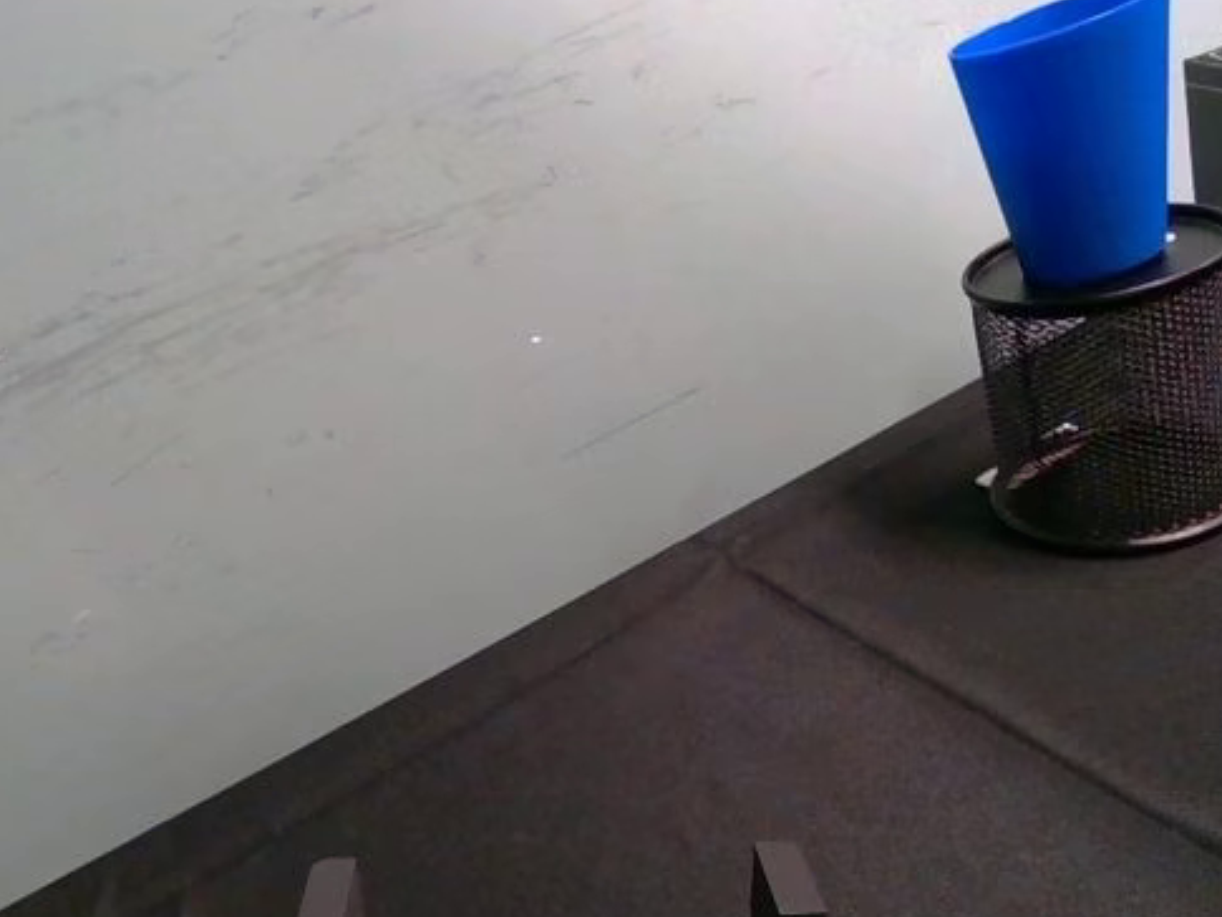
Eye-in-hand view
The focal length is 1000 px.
Query: length the blue cup at (1064, 81) please
(in inches) Reply in plain English.
Result: It comes to about 3.7 inches.
Query: What's the camera depth reading for the blue cup at (1064, 81), in inches? Reply in plain English.
Result: Roughly 11.7 inches.
